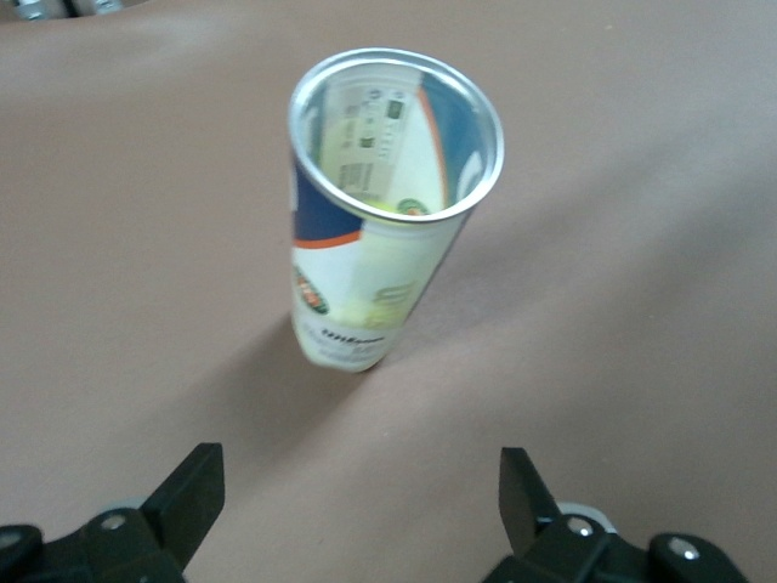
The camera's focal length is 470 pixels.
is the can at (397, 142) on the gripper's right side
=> Yes
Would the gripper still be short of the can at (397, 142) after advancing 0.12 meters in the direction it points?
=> No
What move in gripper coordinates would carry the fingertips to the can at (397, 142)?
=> 0.013 meters right / 0.133 meters up / 0.087 meters forward
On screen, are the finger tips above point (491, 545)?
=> Yes
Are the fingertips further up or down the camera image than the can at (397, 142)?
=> Down
